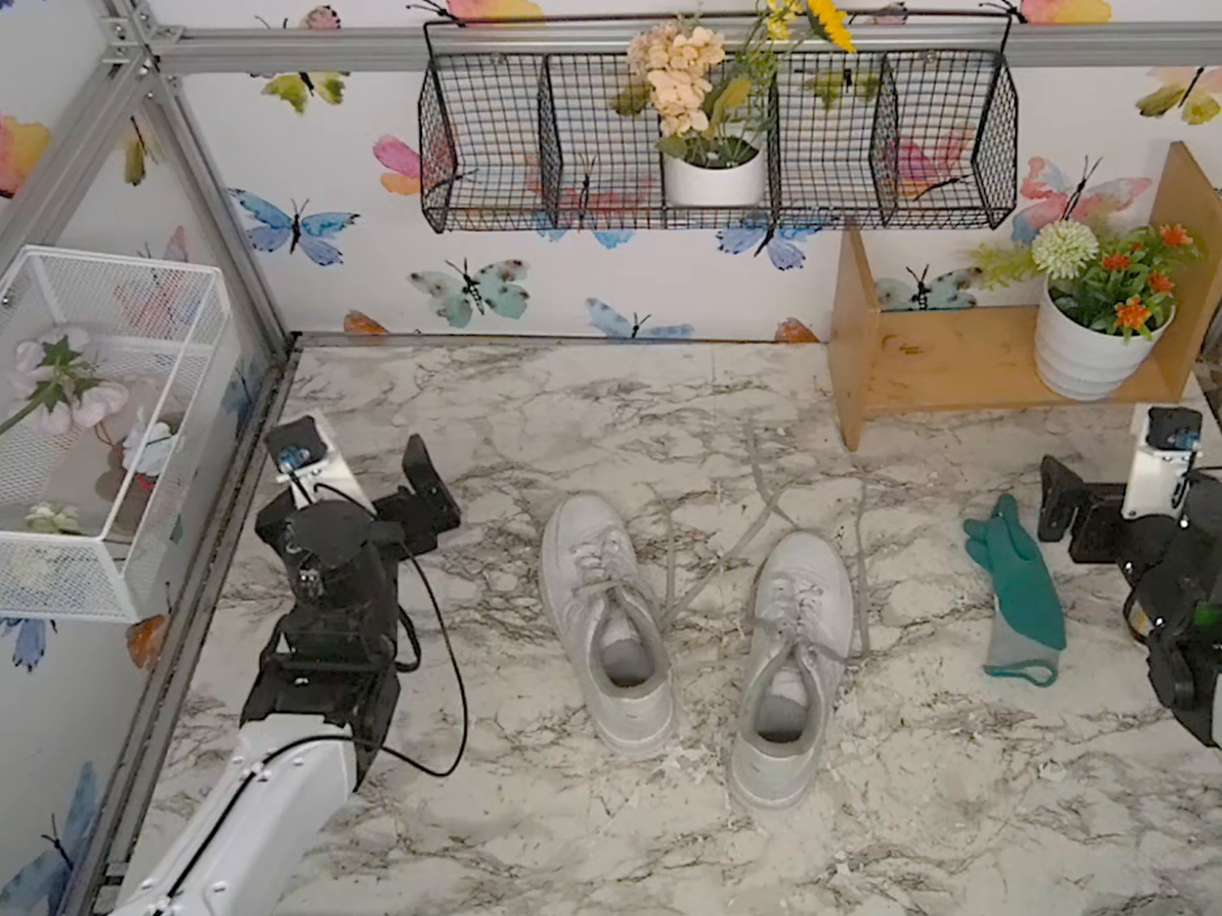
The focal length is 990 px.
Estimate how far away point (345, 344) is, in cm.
125.6
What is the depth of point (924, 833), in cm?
85.8
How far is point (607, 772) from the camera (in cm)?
89.1
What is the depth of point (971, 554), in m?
1.033
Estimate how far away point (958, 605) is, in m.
1.000
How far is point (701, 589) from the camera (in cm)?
101.3
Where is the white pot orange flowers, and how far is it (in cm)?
(1105, 298), 99.9 cm
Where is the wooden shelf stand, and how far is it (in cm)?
(889, 361), 113.0 cm
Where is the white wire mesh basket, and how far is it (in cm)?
(107, 382), 76.6 cm
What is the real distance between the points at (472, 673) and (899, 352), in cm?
57.9
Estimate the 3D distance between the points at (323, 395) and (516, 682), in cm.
45.8
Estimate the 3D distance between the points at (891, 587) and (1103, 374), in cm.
31.8
